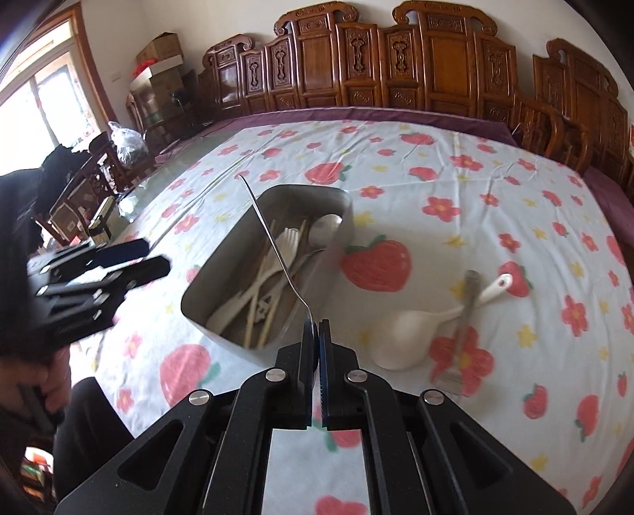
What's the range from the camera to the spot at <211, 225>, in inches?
15.1
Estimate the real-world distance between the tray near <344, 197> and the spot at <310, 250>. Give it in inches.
3.0
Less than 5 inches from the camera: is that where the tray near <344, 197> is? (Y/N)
N.
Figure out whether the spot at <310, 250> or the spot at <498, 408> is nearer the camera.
spot at <498, 408>
